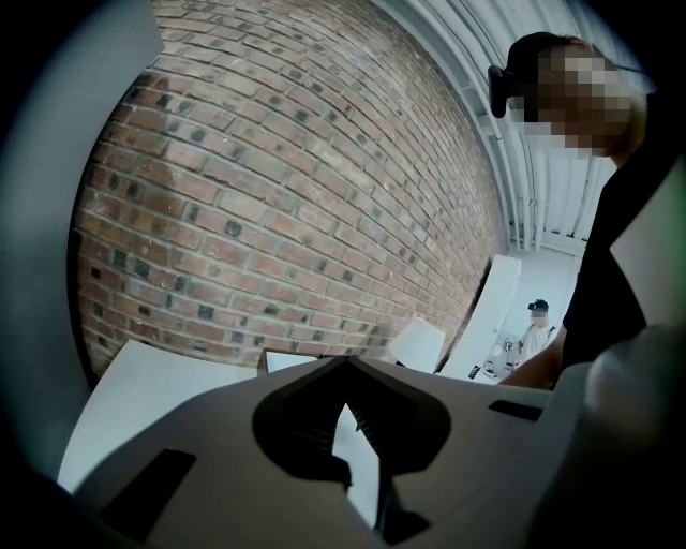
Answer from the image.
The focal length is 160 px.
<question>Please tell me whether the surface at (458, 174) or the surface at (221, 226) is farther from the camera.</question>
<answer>the surface at (458, 174)</answer>
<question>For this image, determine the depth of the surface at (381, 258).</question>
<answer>602mm</answer>
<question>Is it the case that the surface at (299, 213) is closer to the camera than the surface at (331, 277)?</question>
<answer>yep</answer>
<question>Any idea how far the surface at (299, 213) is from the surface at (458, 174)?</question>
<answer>937mm</answer>
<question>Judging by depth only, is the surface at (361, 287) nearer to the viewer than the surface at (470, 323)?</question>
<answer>yep</answer>
